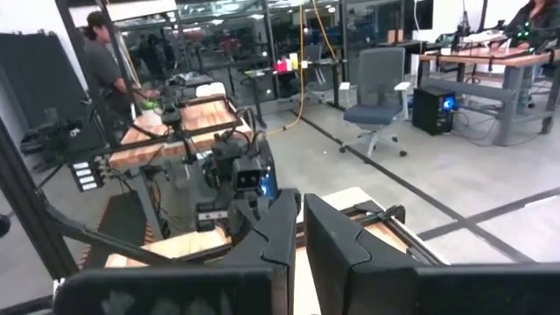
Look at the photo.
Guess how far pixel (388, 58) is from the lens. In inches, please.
about 114.4 in
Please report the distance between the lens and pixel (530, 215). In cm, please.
about 193.0 cm
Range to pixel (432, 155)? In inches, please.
about 115.1 in
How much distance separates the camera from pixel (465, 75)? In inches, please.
about 146.9 in
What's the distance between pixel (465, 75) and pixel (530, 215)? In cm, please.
about 243.9 cm
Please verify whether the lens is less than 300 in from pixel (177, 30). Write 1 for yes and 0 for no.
1
